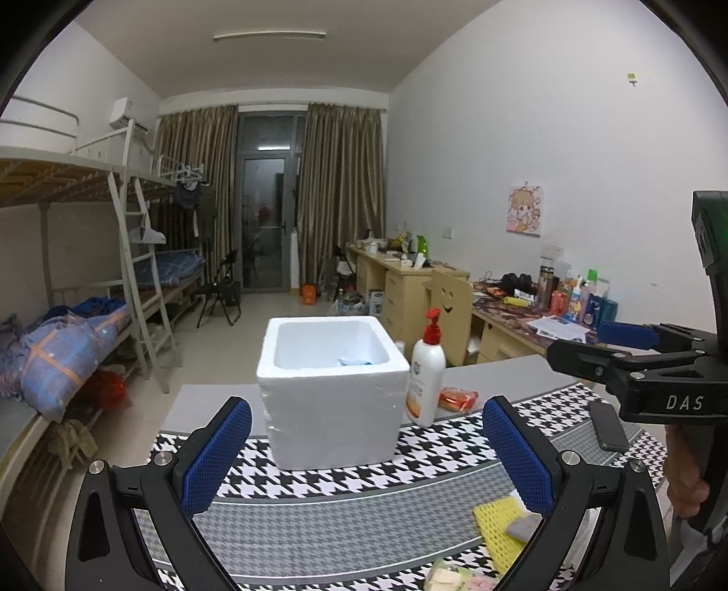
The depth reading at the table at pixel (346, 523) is 0.26 metres.
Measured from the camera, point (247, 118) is 2.91 metres away.
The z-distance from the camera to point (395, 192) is 3.33 metres.
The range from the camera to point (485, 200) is 1.75 metres.
